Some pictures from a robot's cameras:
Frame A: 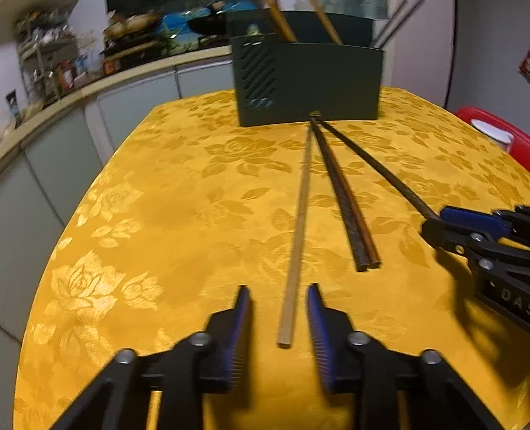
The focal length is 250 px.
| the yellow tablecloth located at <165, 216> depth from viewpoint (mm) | 190 |
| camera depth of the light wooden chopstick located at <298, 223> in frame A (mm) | 171 |
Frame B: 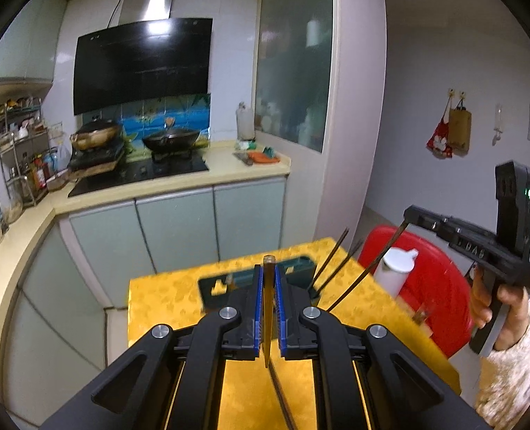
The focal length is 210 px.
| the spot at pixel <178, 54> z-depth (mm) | 892 |
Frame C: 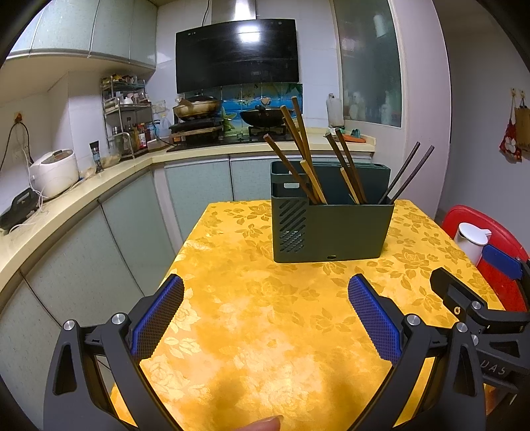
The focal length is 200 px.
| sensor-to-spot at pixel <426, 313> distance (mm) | 215 |
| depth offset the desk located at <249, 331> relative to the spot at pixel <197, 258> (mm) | -142 |
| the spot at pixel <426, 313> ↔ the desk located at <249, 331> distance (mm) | 272 |
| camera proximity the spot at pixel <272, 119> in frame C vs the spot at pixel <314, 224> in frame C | spot at pixel <314, 224> in frame C |
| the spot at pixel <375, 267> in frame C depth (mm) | 326 |
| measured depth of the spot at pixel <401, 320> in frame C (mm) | 63 |
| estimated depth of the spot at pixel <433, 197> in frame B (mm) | 1509 |
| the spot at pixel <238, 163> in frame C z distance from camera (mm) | 980 |
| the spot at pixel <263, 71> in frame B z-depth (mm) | 1146 |
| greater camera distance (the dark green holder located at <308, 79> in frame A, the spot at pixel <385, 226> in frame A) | dark green holder located at <308, 79> in frame A |
